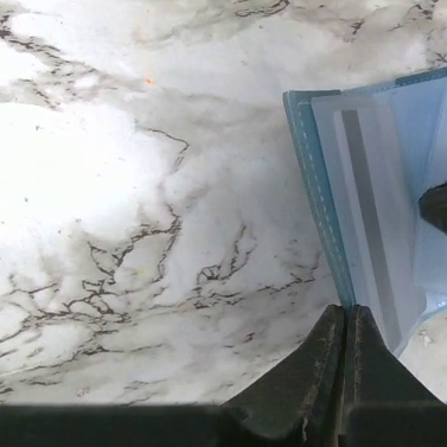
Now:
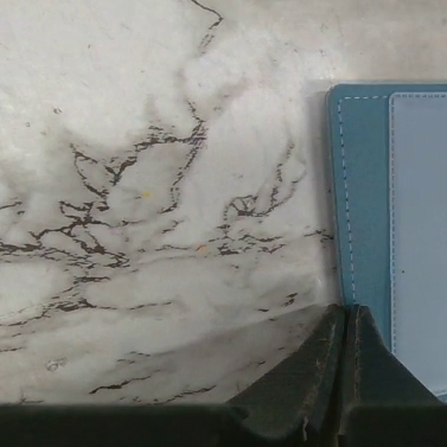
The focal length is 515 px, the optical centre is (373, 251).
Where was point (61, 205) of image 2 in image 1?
[82, 283]
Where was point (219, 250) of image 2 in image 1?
[195, 306]
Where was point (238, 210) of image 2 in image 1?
[207, 276]
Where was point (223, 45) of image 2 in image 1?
[190, 163]
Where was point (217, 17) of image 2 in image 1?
[185, 144]
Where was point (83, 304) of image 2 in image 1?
[100, 349]
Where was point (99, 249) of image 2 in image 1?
[109, 311]
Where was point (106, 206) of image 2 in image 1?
[113, 281]
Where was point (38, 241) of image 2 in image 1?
[68, 308]
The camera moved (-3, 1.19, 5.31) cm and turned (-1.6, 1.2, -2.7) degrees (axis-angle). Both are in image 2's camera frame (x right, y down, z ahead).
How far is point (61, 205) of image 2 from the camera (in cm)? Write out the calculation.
Match in image 1: (82, 283)
Lens distortion: small
With the camera's turn undone = (82, 283) rotated by (1.6, -1.2, 2.7) degrees = (67, 255)
Shift in y = 255 − 205 = 50 px
Pixels from centre = 255 − 251 = 4 px
Depth = (focal length × move down − pixels from centre × move ahead) ÷ shift = (515 × 1.19 − 4 × 5.31) ÷ 50 = (612.85 − 21.24) ÷ 50 = 591.61 ÷ 50 = 11.8 cm
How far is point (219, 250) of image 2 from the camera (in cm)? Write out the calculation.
Match in image 1: (195, 306)
Lens distortion: small
With the camera's turn undone = (195, 306) rotated by (1.6, -1.2, 2.7) degrees = (181, 283)
Shift in x = 181 − 219 = -38 px
Pixels from centre = 181 − 373 = -192 px
Depth = (focal length × move right − pixels from centre × move ahead) ÷ shift = (515 × (-3) − (-192) × 5.31) ÷ (-38) = (-1545 − (-1019.52)) ÷ (-38) = -525.48 ÷ (-38) = 13.8 cm
